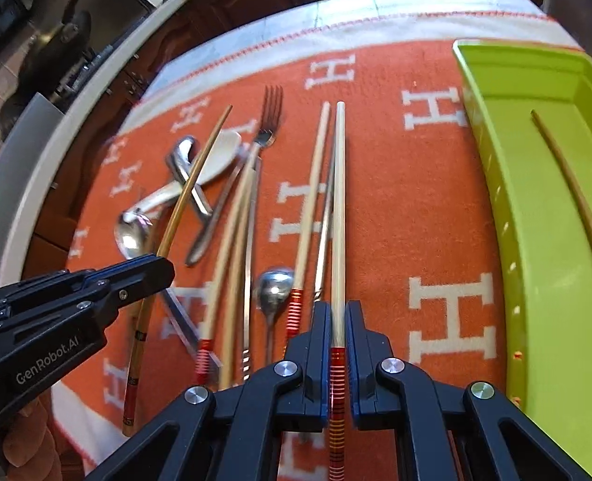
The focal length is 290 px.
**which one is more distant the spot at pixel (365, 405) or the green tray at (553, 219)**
The green tray at (553, 219).

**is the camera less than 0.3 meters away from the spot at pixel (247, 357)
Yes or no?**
Yes.

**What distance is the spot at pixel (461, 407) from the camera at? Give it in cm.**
5.9 centimeters.

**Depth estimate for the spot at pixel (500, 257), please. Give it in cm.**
12.3 centimeters.

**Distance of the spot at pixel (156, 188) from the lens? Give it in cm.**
27.0 centimeters.

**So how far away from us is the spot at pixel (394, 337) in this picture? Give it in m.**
0.134 meters.

